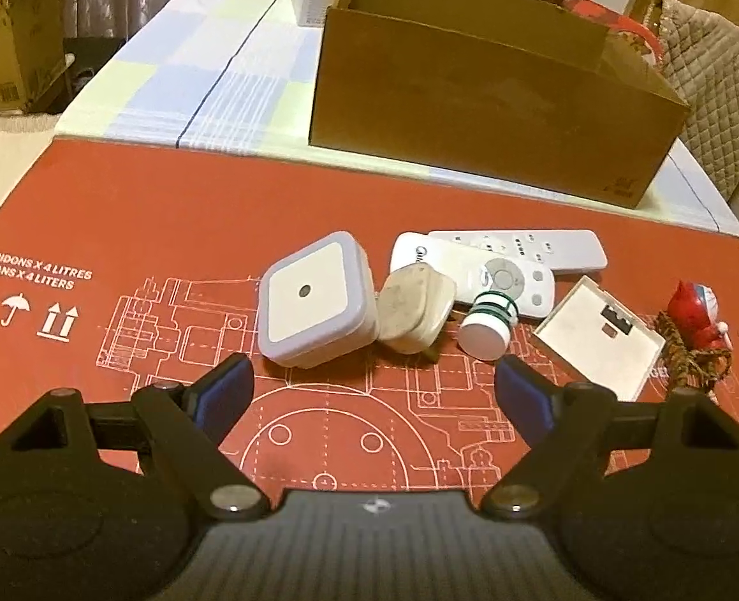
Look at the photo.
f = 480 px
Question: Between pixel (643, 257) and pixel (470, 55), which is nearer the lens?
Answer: Pixel (470, 55)

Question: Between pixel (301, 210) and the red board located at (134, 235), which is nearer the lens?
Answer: The red board located at (134, 235)

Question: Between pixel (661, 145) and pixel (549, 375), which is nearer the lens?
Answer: Pixel (549, 375)

